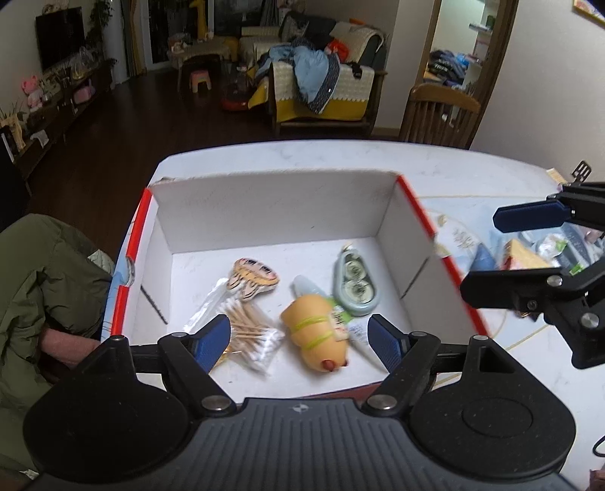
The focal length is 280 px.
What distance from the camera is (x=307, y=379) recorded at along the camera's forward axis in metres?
0.256

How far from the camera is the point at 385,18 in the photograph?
1.492 metres

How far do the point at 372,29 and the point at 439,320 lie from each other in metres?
2.176

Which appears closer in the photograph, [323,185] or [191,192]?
[191,192]

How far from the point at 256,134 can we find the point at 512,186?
1792mm

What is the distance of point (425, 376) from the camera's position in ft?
0.241

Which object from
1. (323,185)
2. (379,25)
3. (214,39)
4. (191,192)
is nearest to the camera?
(191,192)

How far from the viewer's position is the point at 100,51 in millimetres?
2381

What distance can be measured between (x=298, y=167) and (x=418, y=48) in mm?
1999

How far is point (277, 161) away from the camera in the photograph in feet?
1.597

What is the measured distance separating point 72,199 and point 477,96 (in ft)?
12.242

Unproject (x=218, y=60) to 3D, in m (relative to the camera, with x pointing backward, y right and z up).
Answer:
(-2.561, -0.917, 2.155)

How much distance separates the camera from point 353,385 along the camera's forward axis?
0.254 metres

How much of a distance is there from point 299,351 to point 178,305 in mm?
143

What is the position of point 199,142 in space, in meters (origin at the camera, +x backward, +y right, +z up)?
(-1.859, -0.725, 0.789)

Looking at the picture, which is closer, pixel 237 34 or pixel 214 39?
pixel 214 39

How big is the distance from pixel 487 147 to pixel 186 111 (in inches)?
93.83

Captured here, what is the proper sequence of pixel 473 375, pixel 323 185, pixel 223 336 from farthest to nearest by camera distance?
1. pixel 323 185
2. pixel 223 336
3. pixel 473 375

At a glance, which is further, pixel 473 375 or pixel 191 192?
pixel 191 192

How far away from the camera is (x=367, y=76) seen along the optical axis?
1.634m

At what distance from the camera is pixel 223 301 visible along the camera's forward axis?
28.6cm

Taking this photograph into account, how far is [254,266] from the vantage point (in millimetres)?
304

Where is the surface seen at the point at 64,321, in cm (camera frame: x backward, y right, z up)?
(-38.8, -44.9, -13.2)
